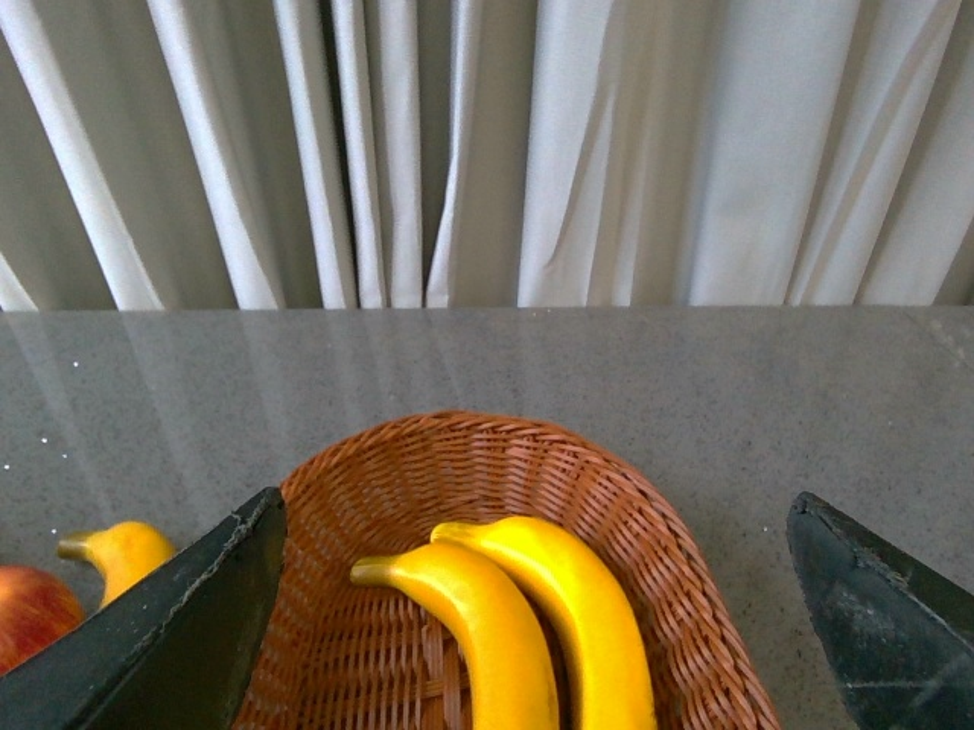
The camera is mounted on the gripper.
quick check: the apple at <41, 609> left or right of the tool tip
left
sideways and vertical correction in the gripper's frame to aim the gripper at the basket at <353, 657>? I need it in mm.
78 millimetres left, 218 millimetres down
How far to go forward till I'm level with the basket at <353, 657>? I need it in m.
about 0.122 metres
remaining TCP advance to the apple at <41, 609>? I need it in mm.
about 115 millimetres
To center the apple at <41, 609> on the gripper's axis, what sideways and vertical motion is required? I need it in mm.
221 millimetres left, 172 millimetres down
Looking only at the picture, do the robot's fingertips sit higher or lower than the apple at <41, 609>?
higher
